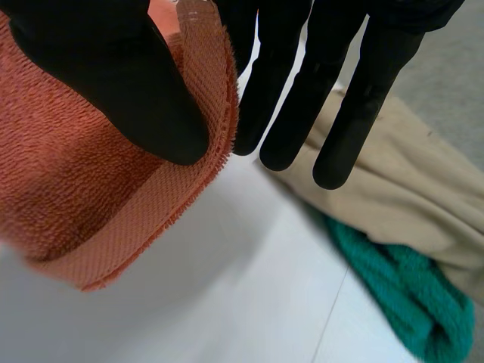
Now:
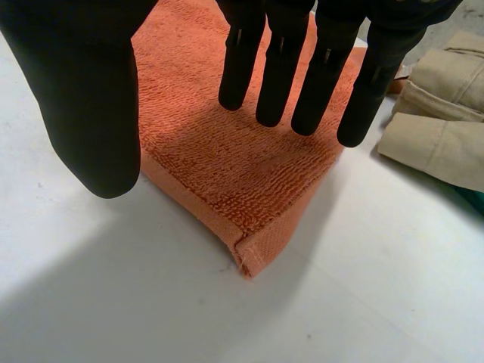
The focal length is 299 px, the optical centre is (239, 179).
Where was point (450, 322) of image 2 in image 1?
[250, 291]
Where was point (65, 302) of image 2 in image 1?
out of view
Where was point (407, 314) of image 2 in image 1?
[217, 279]
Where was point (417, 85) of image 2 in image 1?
hidden
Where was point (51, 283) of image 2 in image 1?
out of view
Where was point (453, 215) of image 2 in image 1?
[298, 221]
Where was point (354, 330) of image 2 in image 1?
[166, 279]
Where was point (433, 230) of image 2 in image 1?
[274, 228]
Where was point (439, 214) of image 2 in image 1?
[286, 218]
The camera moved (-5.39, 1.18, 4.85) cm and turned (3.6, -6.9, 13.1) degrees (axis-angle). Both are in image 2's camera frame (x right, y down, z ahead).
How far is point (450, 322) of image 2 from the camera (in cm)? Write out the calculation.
Match in image 1: (250, 291)
Lens distortion: small
With the camera's turn undone = (250, 291) rotated by (-3.6, 6.9, -13.1) degrees = (315, 305)
Shift in x = 315 - 450 = -135 px
Pixels from centre = 315 - 239 = 76 px
Depth = (focal length * move right - pixels from centre * move ahead) / shift = (299 * (-5.39) - 76 * 4.85) / (-135) = (-1611.61 - 368.6) / (-135) = -1980.21 / (-135) = 14.7 cm
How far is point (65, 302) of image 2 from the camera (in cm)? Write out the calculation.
Match in image 1: out of view, so can't triangulate
Depth by eye ~ 9.4 cm
